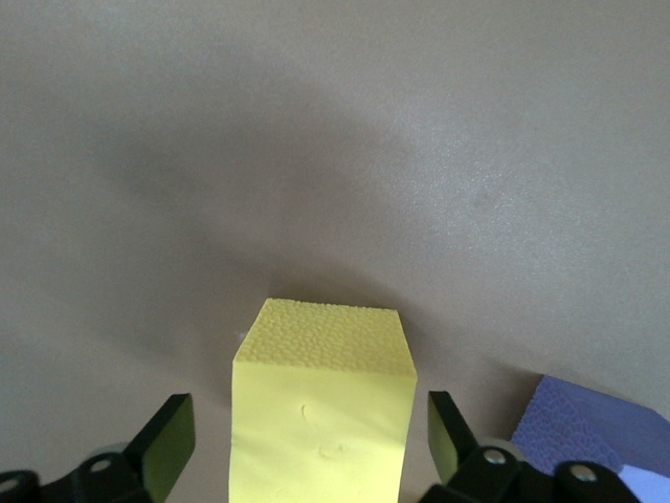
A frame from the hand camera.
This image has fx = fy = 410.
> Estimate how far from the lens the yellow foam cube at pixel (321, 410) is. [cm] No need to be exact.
13 centimetres.
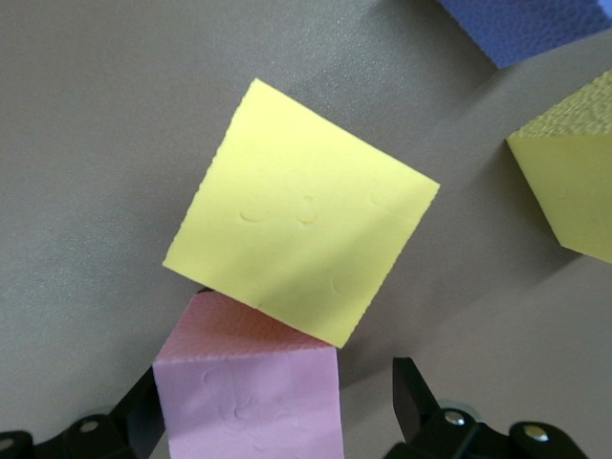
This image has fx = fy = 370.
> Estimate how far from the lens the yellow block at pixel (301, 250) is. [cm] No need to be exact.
11 centimetres.
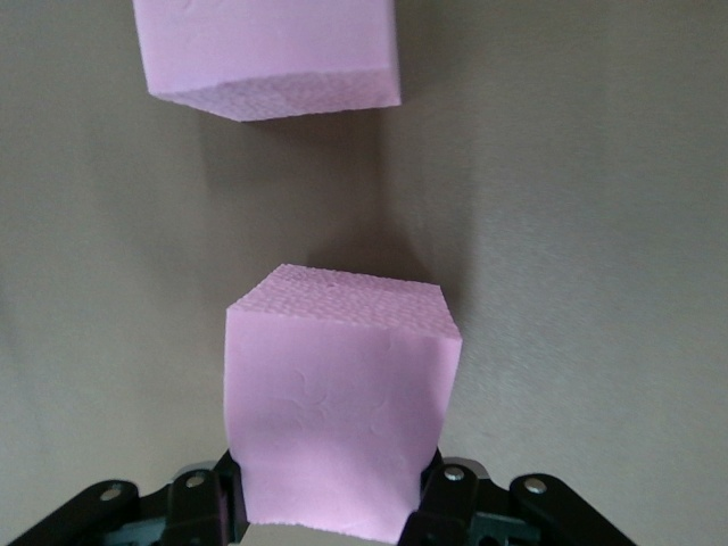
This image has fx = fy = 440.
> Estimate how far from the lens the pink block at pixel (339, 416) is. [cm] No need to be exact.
11 centimetres.
